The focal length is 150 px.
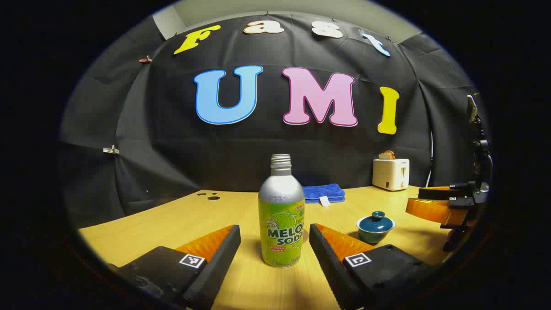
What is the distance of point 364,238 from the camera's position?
19.3cm

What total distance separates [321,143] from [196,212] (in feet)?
1.933

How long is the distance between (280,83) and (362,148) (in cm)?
52.5

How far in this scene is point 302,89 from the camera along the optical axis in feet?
1.896

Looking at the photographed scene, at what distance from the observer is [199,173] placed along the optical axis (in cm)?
64.2

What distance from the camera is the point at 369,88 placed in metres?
0.583

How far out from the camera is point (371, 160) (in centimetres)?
65.0

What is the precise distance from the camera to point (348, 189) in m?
0.647

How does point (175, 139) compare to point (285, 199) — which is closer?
point (285, 199)

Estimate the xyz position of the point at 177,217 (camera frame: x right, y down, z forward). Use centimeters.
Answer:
(-30.7, 21.8, 33.9)

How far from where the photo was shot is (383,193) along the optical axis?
51.6 cm

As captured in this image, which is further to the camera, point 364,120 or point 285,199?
point 364,120

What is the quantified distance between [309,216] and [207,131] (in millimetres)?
566

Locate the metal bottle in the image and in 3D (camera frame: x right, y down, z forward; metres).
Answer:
[281, 211], at (0.007, 0.076, 0.162)

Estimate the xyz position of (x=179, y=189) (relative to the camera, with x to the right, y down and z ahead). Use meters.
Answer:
(-0.510, 0.202, 0.633)

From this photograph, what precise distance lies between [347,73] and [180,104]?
0.855 m

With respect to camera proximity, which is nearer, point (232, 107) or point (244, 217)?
point (244, 217)

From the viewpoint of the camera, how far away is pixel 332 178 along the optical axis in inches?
25.84

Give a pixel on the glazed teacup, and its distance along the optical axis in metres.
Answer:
[375, 227], 0.185 metres
